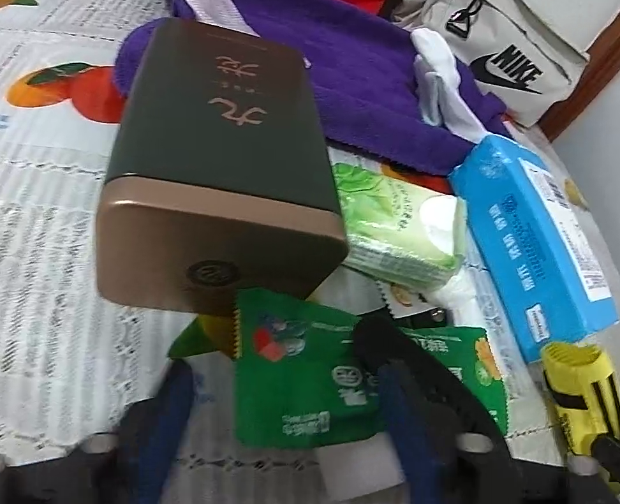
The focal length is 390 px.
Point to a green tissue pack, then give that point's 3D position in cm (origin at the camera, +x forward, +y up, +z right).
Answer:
[395, 220], at (18.7, 1.5, 4.1)

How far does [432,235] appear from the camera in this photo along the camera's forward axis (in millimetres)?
184

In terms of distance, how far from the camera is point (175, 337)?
0.142m

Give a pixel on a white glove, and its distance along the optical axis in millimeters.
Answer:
(439, 80), 292 millimeters

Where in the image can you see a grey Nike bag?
(497, 41)

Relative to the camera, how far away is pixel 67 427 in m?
0.103

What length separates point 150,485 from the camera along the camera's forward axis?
0.069 meters

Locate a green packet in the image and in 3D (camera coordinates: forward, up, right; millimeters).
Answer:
(305, 386), at (119, -42, -1)

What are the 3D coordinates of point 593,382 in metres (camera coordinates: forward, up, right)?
(0.164, -0.068, 0.156)

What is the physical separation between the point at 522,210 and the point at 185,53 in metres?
0.220

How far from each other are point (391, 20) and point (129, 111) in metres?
0.470

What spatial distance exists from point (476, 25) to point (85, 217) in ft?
1.600

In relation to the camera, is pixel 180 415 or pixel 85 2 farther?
pixel 85 2

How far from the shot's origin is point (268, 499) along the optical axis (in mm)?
122

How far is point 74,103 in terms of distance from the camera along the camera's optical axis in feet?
0.584

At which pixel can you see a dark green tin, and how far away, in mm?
(216, 156), 116 mm

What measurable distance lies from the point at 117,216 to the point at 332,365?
8.3 cm

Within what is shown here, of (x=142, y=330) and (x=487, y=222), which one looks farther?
(x=487, y=222)

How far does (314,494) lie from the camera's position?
0.429 feet

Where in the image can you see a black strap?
(427, 386)

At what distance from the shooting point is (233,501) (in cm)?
11.7

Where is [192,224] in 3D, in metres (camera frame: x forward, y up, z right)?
(0.107, 0.008, -0.033)

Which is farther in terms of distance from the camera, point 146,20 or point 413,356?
point 146,20
